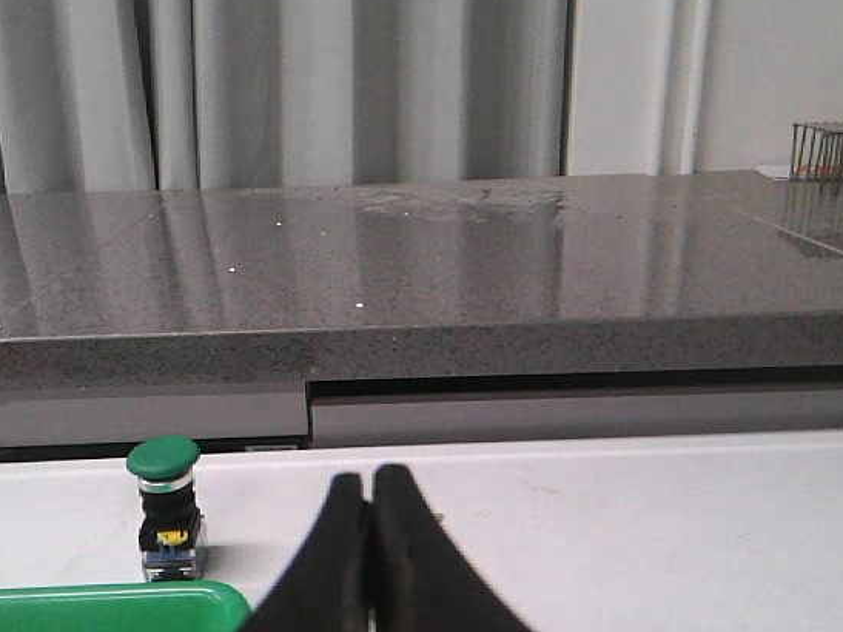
> How far should the jaws open to grab the green button? Give it in inches.
Something like 1.5 inches.
